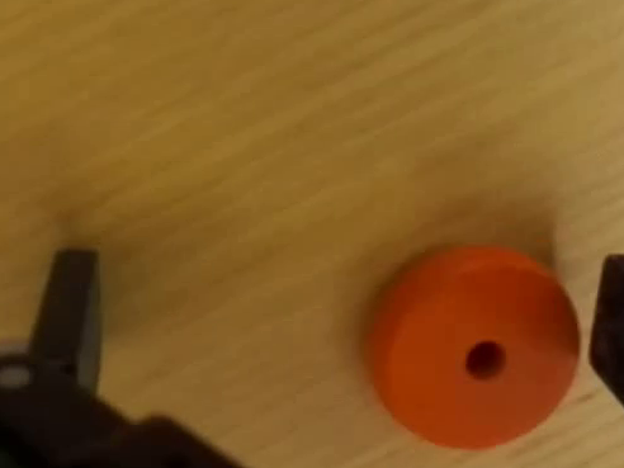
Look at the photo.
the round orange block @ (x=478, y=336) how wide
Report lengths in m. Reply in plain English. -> The round orange block @ (x=478, y=336): about 0.037 m.
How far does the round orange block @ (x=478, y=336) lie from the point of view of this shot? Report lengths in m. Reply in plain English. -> Maybe 0.163 m.
